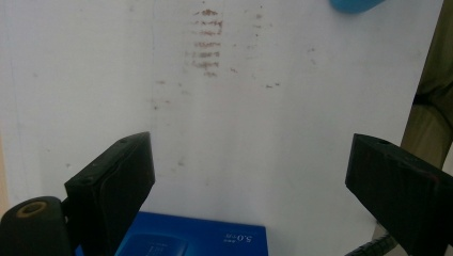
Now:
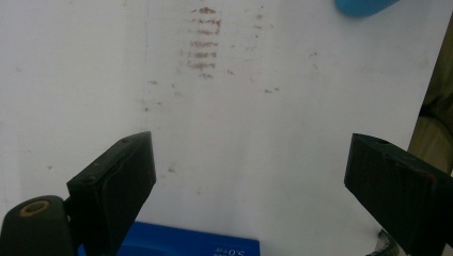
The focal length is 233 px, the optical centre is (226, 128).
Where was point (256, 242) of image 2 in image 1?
[263, 228]
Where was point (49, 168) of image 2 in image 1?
[67, 165]
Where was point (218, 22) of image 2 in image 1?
[220, 23]
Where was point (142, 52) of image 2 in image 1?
[150, 54]
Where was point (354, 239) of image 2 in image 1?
[354, 222]
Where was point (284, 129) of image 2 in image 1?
[285, 122]
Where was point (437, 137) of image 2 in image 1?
[433, 123]
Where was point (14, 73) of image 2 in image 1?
[31, 78]
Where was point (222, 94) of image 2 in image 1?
[226, 91]
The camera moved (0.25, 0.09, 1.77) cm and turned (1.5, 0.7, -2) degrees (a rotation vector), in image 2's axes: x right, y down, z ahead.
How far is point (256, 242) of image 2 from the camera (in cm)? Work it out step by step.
In image 1: (263, 228)
Lens distortion: small
Corrected for the turn = (263, 228) rotated by (-1.5, -0.7, 2) degrees = (257, 236)
Shift in y = 236 − 242 = -6 px, too small to triangulate
Depth ≈ 28.1 cm
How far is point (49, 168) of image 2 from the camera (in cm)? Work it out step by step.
In image 1: (67, 165)
Lens distortion: small
Corrected for the turn = (67, 165) rotated by (-1.5, -0.7, 2) degrees = (61, 166)
Shift in x = 61 − 49 = 12 px
Pixels from centre = 61 − 226 = -165 px
Depth = (focal length × move right − pixels from centre × move ahead) ÷ shift = (233 × 0.25 − (-165) × 1.77) ÷ 12 = (58.25 − (-292.05)) ÷ 12 = 350.3 ÷ 12 = 29.2 cm
